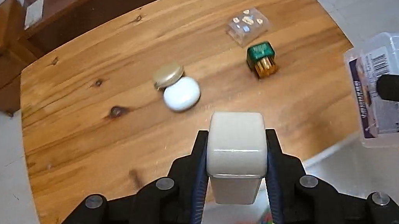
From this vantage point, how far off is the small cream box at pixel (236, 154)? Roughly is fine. 9 centimeters
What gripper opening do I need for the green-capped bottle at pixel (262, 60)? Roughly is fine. 4 centimeters
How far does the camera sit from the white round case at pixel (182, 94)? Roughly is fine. 33 centimeters
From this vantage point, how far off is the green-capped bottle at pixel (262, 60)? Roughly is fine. 34 centimeters
